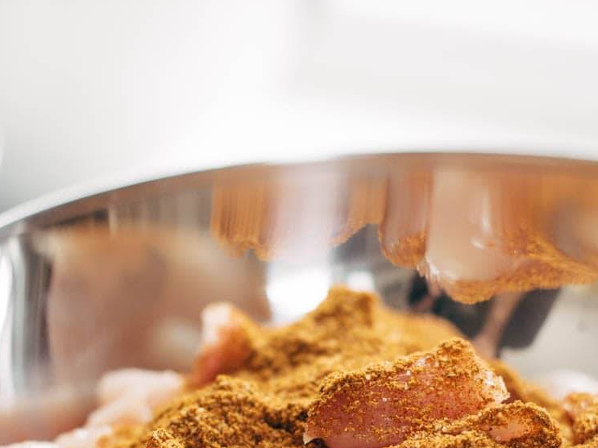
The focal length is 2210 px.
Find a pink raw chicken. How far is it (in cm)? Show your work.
Position in the image: (401, 399)
Edge pixels: (305, 433), (494, 371)
Size in the image = sqrt((494 - 305)**2 + (433 - 371)**2) = 199 px
Physical size ~ 4.4 cm
Depth = focal length * physical size / size in the image = 2210 * 4.4 / 199 = 48.9 cm
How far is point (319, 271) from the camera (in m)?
0.59
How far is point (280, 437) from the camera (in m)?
0.50
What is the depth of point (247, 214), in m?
0.58
